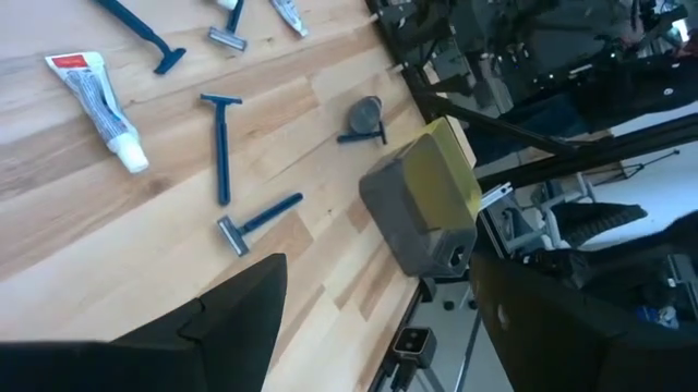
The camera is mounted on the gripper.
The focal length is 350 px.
what sideways move puts the gripper in line with the tube located at 79,66? Use a full sentence.
=> The lateral offset of the tube located at 79,66 from the gripper fingertips is 22.1cm left.
How far to go forward till I'm level with the tube located at 79,66? Use a full sentence.
=> The tube located at 79,66 lies ahead of the gripper tips, along the gripper axis, by 19.1cm.
